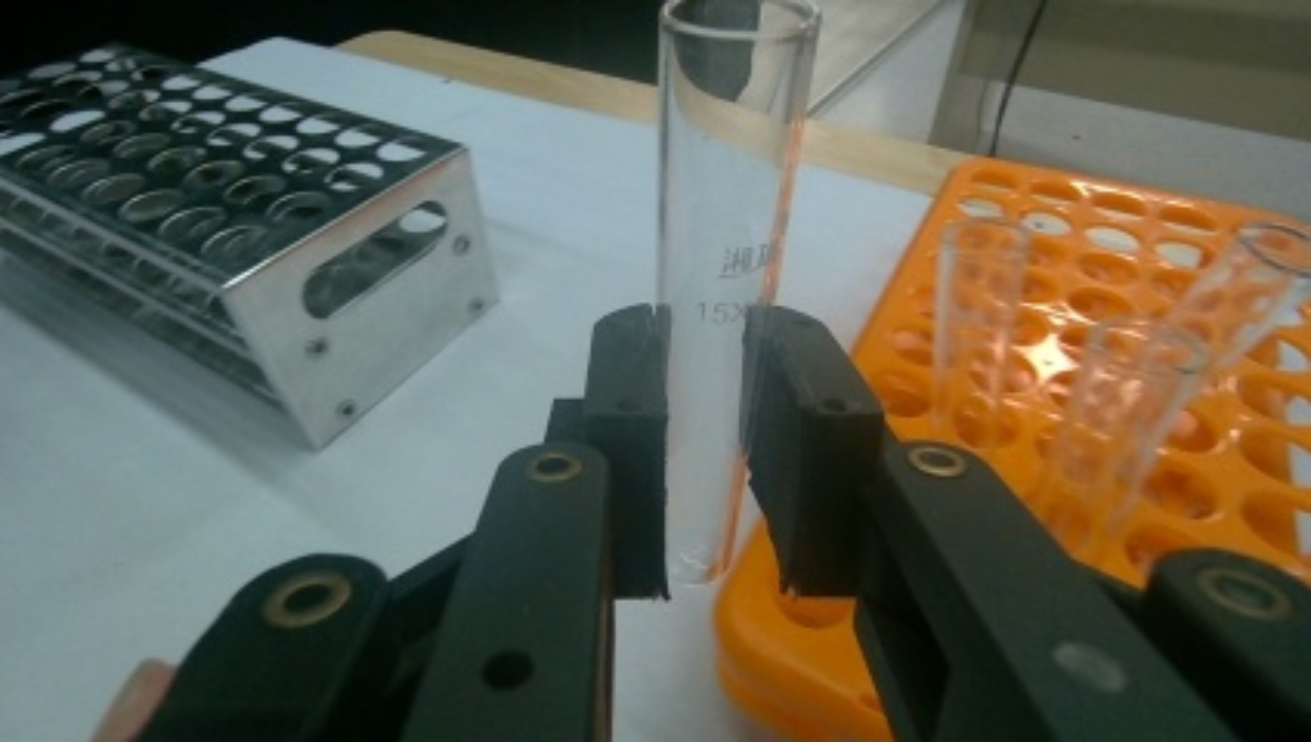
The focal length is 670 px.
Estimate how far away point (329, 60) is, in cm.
52.1
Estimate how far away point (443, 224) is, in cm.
25.5
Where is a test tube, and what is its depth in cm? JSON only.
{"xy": [984, 295], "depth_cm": 12.7}
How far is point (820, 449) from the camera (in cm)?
7.6
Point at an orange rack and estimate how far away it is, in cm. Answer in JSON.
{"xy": [1127, 239], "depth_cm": 23.9}
